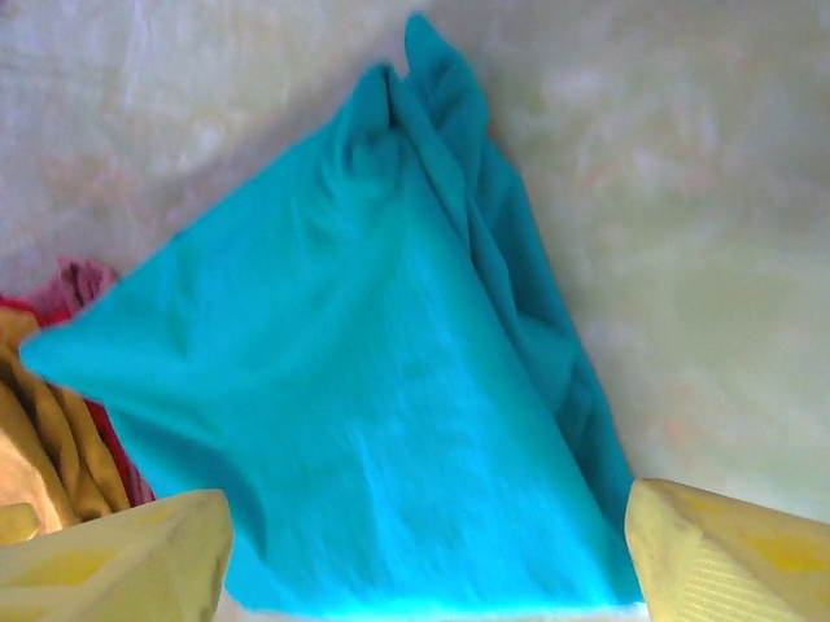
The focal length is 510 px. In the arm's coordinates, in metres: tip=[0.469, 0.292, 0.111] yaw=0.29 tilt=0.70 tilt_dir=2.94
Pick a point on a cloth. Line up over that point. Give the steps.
Cloth: pixel (367, 369)
Going straight down, the gripper lands at: (582, 399)
Offset right in the image ~ -0.059 m
Offset up in the image ~ 0.009 m
Image right, in the arm's axes = (cos(yaw), sin(yaw)) = (cos(0.29), sin(0.29)) = (0.958, 0.286)
Image up, in the arm's axes = (-sin(yaw), cos(yaw)) = (-0.286, 0.958)
Move = offset right * image right + offset up * image up = -0.059 * (0.958, 0.286) + 0.009 * (-0.286, 0.958) = (-0.059, -0.008) m
Goal = tip + move = (0.469, 0.292) + (-0.059, -0.008) = (0.410, 0.284) m
Distance to move = sqrt((-0.059)**2 + (-0.008)**2) = 0.060 m
Lined up already (within 0.02 m)? 0.060 >= 0.02, so no
